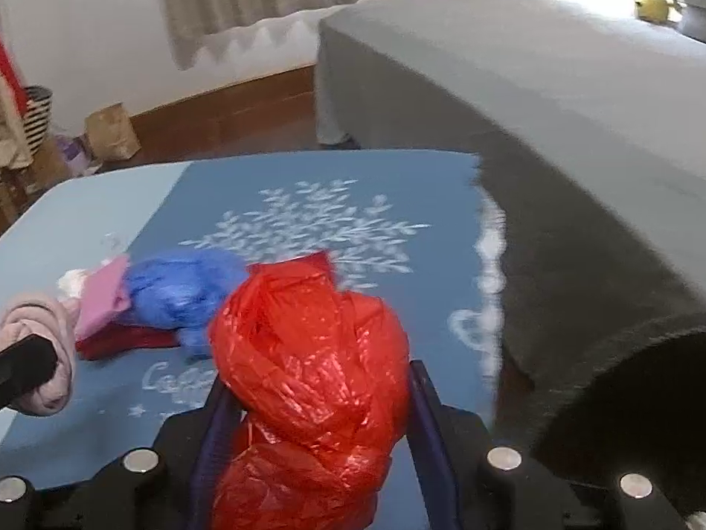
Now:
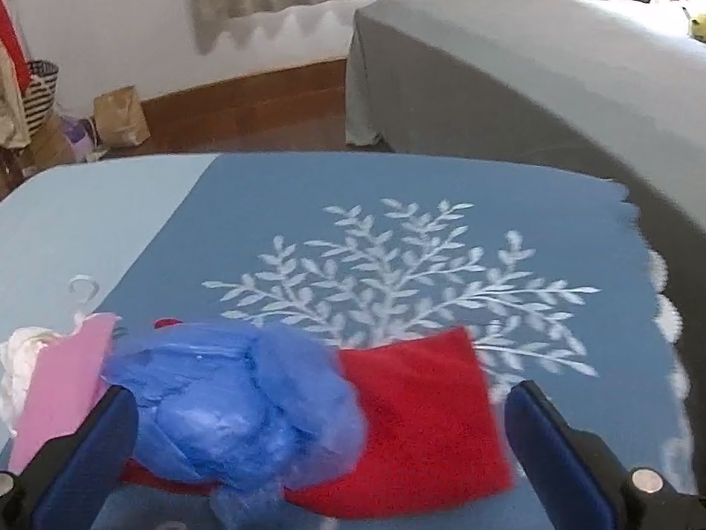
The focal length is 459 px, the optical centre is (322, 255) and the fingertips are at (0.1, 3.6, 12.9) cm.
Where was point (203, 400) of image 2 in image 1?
[173, 281]
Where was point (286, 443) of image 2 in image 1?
[215, 304]
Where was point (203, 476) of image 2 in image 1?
[172, 322]
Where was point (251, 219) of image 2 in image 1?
[211, 202]
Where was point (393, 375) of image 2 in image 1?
[280, 275]
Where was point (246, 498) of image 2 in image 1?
[195, 333]
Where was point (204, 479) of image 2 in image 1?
[172, 325]
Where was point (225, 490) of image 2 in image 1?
[184, 330]
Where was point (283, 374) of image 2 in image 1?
[217, 266]
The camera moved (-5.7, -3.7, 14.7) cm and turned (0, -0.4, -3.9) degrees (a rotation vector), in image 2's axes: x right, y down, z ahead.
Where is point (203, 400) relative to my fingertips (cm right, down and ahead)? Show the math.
Same point in image 1: (173, 281)
Lens distortion: small
Corrected for the turn = (173, 281) rotated by (0, 0.4, 3.9) degrees = (175, 271)
Shift in y = 271 - 400 = -129 px
Pixels from centre = 271 - 255 = 16 px
Depth = (focal length * move down - pixels from centre * move ahead) / shift = (459 * (-3.7) - 16 * 14.7) / (-129) = (-1698.3 - 235.2) / (-129) = -1933.5 / (-129) = 15.0 cm
Right of the camera: about -4.2 cm
Down from the camera: about 5.0 cm
From the fingertips = (right, down, depth) - fingertips = (-4.2, 5.0, 15.0) - (0.1, 3.6, 12.9) = (-4.3, 1.4, 2.1) cm
Would closing now pinch that exact spot? no
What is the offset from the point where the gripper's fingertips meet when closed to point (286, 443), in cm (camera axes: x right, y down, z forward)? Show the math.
Same point in image 1: (215, 304)
Lens distortion: too large to triangulate
Depth by eye: about 14.3 cm
Right of the camera: about -1.2 cm
Down from the camera: about 6.2 cm
From the fingertips = (right, down, depth) - fingertips = (-1.2, 6.2, 14.3) - (0.1, 3.6, 12.9) = (-1.3, 2.6, 1.4) cm
Would closing now pinch that exact spot? no
